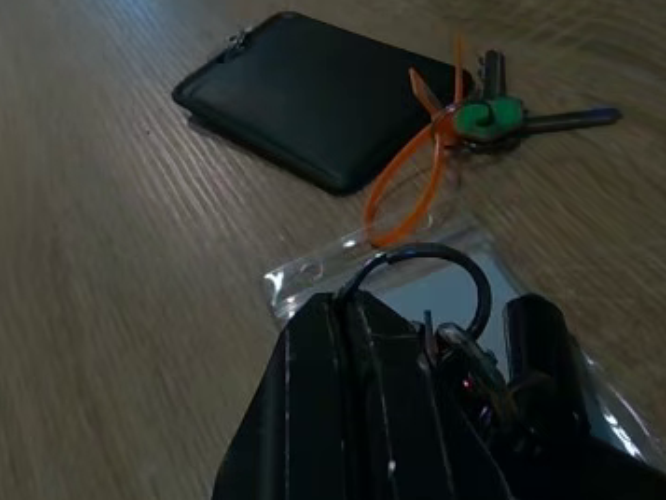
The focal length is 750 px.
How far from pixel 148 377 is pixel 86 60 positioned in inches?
7.90

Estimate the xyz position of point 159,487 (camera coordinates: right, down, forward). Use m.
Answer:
(-0.041, 0.056, 0.176)

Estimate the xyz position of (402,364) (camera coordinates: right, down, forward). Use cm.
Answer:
(0.8, 1.3, 8.5)

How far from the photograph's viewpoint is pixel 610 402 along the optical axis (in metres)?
0.16

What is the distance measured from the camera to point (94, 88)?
12.70 inches

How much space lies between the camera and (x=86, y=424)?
0.20 metres

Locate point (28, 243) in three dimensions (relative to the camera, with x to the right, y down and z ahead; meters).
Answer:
(-0.107, -0.002, 0.258)

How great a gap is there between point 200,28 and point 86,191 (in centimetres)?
10.5

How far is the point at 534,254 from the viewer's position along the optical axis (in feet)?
0.64

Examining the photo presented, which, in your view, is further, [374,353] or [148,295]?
[148,295]

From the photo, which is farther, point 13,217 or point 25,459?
point 13,217

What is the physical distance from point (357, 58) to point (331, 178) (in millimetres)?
62

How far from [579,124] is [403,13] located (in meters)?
0.10

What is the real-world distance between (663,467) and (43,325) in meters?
0.17

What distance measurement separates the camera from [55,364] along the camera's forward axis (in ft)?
0.70

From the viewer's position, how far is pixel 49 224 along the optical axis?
262 mm

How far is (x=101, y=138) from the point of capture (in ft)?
0.95

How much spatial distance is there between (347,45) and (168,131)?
7.4cm

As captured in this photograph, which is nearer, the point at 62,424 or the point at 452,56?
the point at 62,424

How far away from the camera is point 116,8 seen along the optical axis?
0.38 m

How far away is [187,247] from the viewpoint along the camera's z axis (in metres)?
0.23

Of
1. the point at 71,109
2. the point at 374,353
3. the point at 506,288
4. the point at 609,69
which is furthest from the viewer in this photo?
the point at 71,109

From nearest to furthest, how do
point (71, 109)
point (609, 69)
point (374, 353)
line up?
point (374, 353), point (609, 69), point (71, 109)
